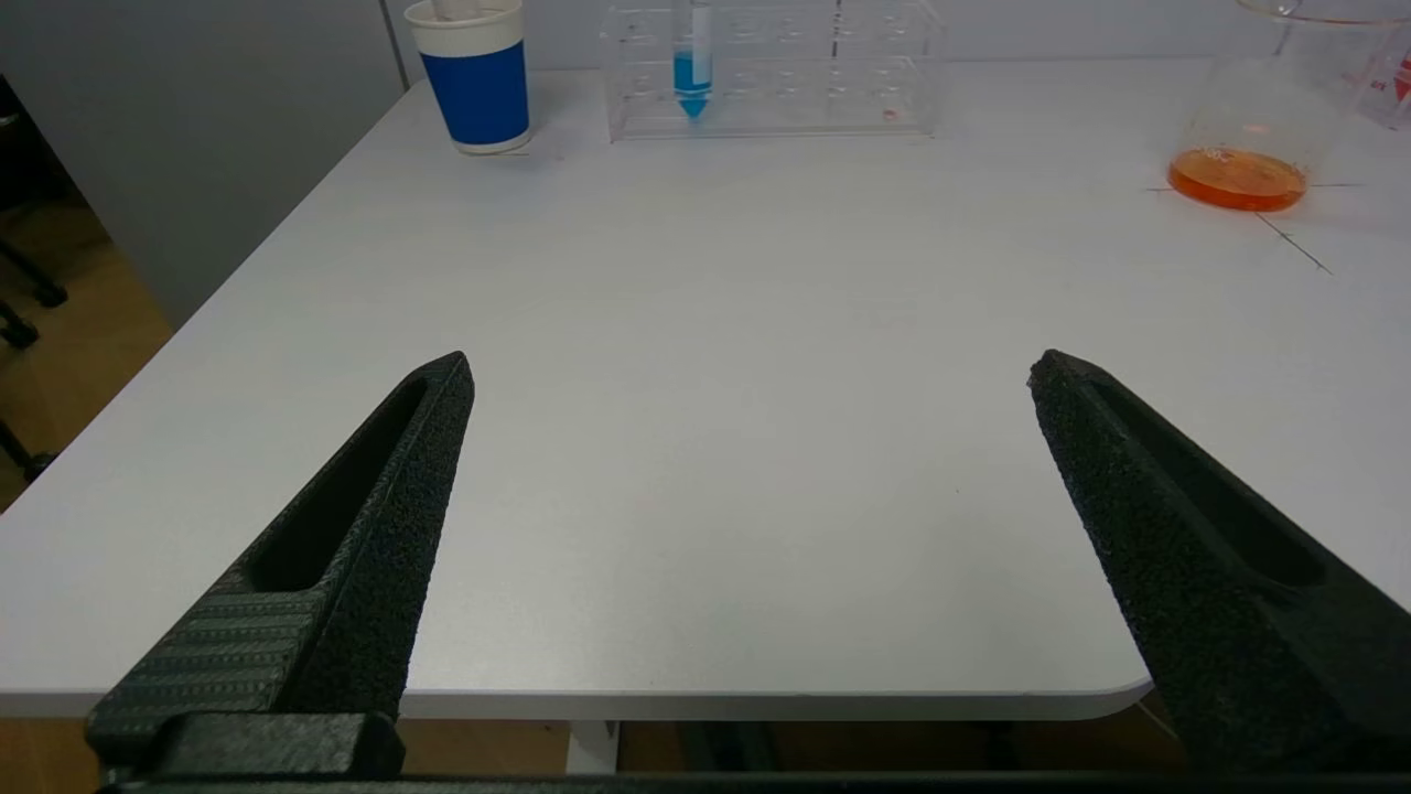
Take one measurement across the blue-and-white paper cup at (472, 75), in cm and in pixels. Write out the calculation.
True size ≈ 6.4 cm
Opposite edges: (430, 79), (525, 72)
Size in pixels = sqrt((525 - 430)^2 + (79 - 72)^2) = 95 px
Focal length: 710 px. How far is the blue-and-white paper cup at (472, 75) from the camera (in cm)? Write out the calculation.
Depth = focal length * true size / size in pixels = 710 * 6.4 / 95 = 47.8 cm
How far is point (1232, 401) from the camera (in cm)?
29.6
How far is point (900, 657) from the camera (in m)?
0.217
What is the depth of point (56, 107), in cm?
74.2
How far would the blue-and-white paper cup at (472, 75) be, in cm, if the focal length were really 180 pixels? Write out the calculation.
Depth = focal length * true size / size in pixels = 180 * 6.4 / 95 = 12.1 cm
